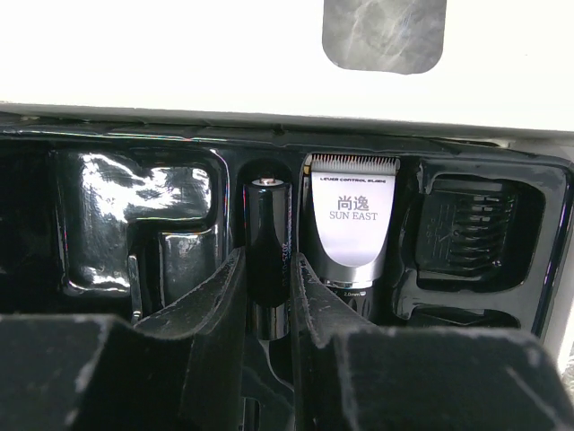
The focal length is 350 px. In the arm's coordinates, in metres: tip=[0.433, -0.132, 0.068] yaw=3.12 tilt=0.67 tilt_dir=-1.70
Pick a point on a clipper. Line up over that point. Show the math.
Clipper: at (350, 195)
Going straight down, the gripper lands at: (271, 259)
Offset right in the image ≈ 0.035 m
Offset up in the image ≈ 0.026 m
Image right, in the arm's axes = (cos(yaw), sin(yaw)) = (cos(3.12), sin(3.12)) = (-1.000, 0.022)
Image up, in the arm's axes = (-sin(yaw), cos(yaw)) = (-0.022, -1.000)
Move = offset right * image right + offset up * image up = 0.035 * (-1.000, 0.022) + 0.026 * (-0.022, -1.000) = (-0.036, -0.025) m
Target = tip + move = (0.433, -0.132) + (-0.036, -0.025) = (0.397, -0.157) m
Length of the move = sqrt((-0.036)^2 + (-0.025)^2) = 0.044 m
Already lined up (within 0.02 m)? 0.044 >= 0.02, so no
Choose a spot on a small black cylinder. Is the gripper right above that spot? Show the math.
Small black cylinder: at (267, 195)
Going straight down, the gripper lands at: (271, 259)
Offset right in the image ≈ -0.002 m
Offset up in the image ≈ 0.030 m
Image right, in the arm's axes = (cos(yaw), sin(yaw)) = (cos(3.12), sin(3.12)) = (-1.000, 0.022)
Image up, in the arm's axes = (-sin(yaw), cos(yaw)) = (-0.022, -1.000)
Move = offset right * image right + offset up * image up = -0.002 * (-1.000, 0.022) + 0.030 * (-0.022, -1.000) = (0.001, -0.030) m
Target = tip + move = (0.433, -0.132) + (0.001, -0.030) = (0.434, -0.162) m
Length of the move = sqrt(0.001^2 + (-0.030)^2) = 0.030 m
Lined up (within 0.02 m)? 0.030 >= 0.02, so no
